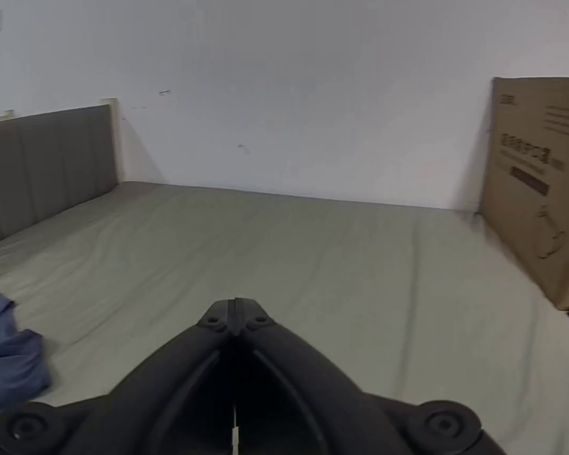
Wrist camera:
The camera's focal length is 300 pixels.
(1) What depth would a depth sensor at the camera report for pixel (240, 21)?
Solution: ~35.2 inches
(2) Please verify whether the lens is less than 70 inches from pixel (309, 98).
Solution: yes
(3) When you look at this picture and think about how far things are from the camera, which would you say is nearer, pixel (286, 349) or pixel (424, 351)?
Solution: pixel (286, 349)
